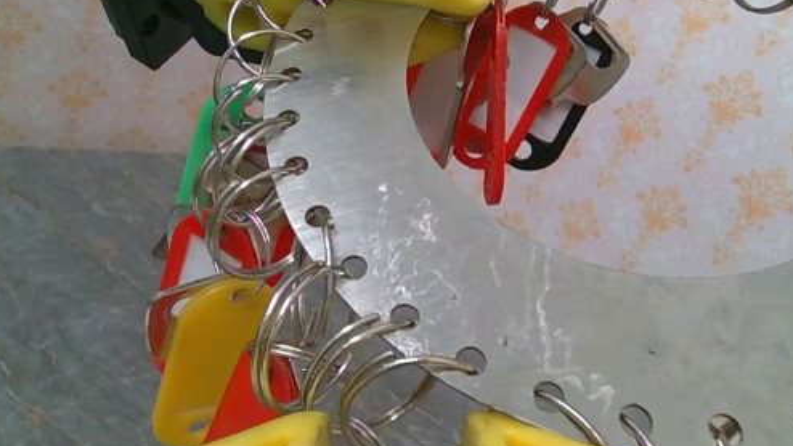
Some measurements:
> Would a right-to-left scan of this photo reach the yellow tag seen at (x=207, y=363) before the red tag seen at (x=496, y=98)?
no
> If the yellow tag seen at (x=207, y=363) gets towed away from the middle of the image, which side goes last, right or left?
right
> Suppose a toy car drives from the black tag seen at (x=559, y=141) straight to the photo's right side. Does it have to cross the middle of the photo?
no
